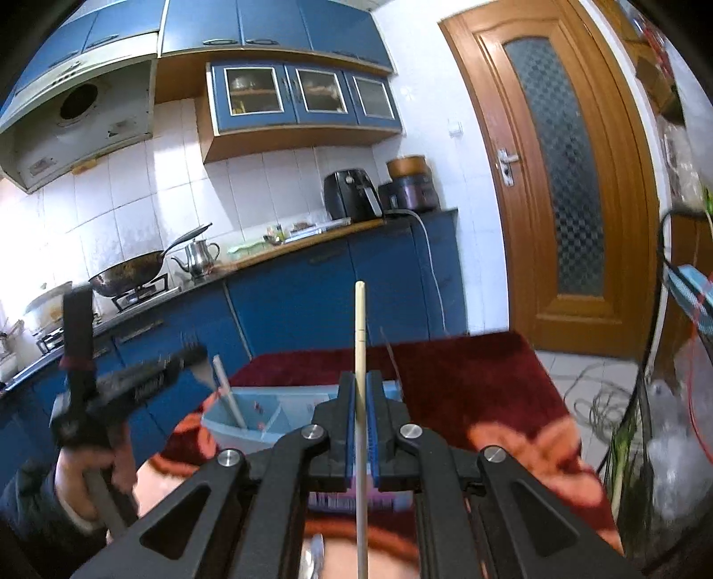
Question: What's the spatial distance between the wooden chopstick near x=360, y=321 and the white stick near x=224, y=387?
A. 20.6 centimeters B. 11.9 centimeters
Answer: A

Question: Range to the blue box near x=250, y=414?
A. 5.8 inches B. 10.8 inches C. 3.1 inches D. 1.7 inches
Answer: B

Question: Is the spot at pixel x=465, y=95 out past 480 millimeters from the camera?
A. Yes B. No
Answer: A

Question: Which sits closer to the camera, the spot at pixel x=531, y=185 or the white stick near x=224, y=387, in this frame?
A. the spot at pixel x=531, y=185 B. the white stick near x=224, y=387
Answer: B

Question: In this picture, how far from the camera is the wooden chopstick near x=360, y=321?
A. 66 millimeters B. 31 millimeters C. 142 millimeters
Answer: C

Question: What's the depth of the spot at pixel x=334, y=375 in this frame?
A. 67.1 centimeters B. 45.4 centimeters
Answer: B

